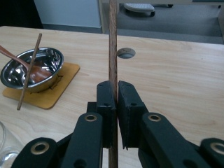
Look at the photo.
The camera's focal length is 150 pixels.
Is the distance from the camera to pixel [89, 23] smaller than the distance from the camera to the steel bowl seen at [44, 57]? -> no
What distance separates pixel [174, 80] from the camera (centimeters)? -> about 32.8 cm
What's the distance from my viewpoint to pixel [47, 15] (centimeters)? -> about 171.0 cm
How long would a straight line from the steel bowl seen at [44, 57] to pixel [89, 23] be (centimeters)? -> about 140.5 cm
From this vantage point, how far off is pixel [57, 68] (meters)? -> about 0.299 m
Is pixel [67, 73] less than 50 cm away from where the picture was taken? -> yes
